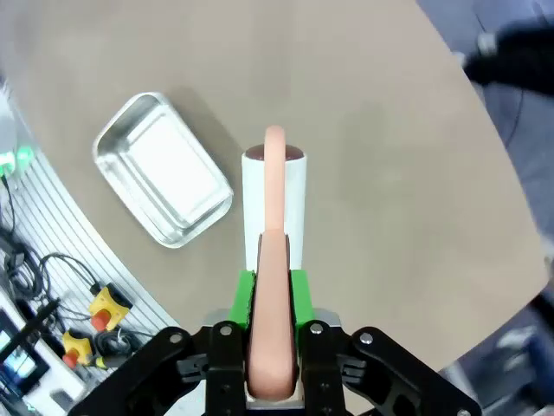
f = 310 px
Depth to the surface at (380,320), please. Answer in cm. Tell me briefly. It's roughly 47.1 cm from the lens.
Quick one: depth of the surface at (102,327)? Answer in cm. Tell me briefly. It's 57.5 cm away.
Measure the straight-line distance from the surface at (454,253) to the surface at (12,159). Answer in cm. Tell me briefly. It comes to 95.1 cm.
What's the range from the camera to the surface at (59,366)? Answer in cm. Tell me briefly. The depth is 71.7 cm.
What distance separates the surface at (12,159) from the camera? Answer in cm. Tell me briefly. Its depth is about 56.2 cm.
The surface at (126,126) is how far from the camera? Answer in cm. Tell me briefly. I'd estimate 39.2 cm.
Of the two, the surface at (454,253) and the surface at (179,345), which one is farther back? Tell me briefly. That's the surface at (454,253).
